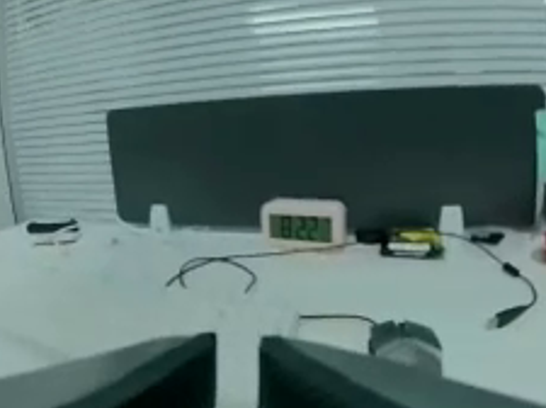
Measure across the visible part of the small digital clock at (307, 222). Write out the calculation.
True span ≈ 13.5 cm
Edges: (263, 222), (345, 222)
Span in pixels = 345 − 263 = 82 px
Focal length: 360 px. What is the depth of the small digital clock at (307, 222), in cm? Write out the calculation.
Depth = focal length × true span ÷ span in pixels = 360 × 13.5 ÷ 82 = 59.3 cm
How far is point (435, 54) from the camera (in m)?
0.590
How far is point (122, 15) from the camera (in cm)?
74.7
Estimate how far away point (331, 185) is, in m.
0.610
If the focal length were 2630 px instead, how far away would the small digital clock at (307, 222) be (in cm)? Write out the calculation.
Depth = focal length × true span ÷ span in pixels = 2630 × 13.5 ÷ 82 = 433.0 cm
